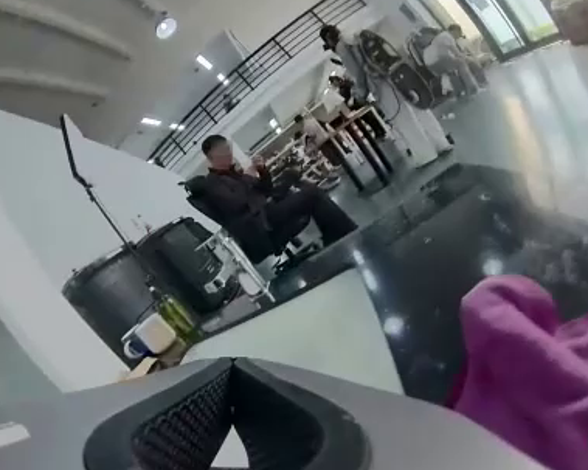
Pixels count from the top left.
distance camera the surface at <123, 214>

206.1cm

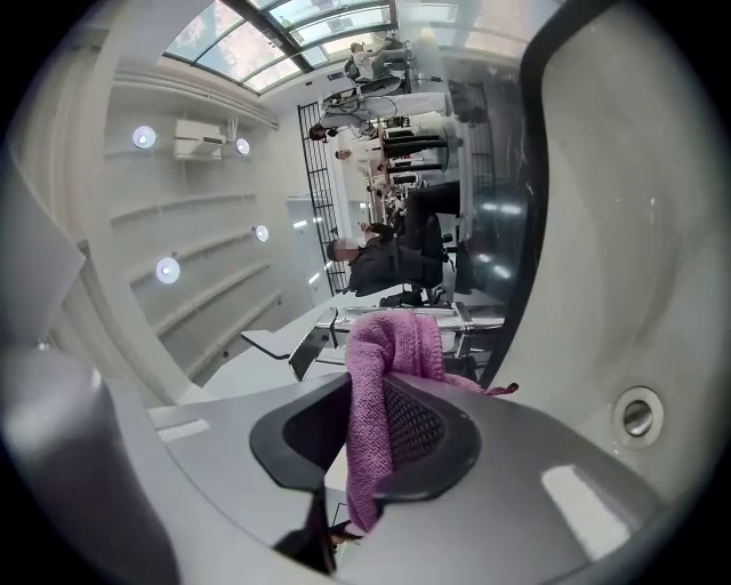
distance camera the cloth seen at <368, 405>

9.1cm

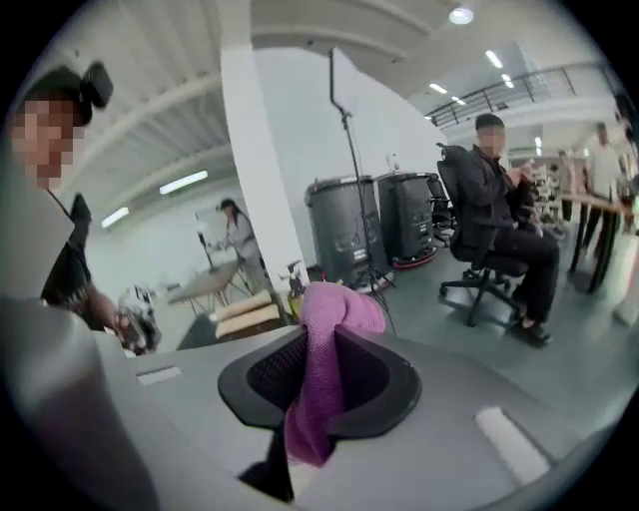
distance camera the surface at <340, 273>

123.1cm

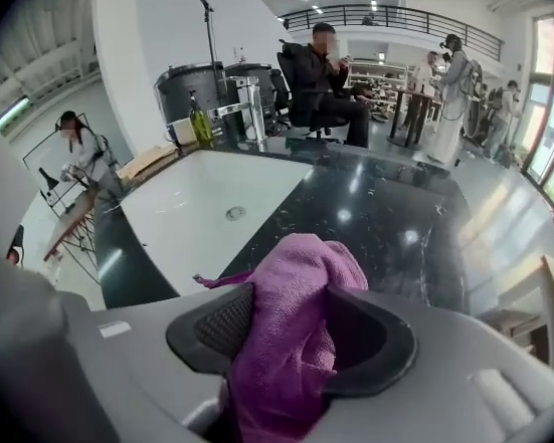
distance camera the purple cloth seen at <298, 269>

11.0cm

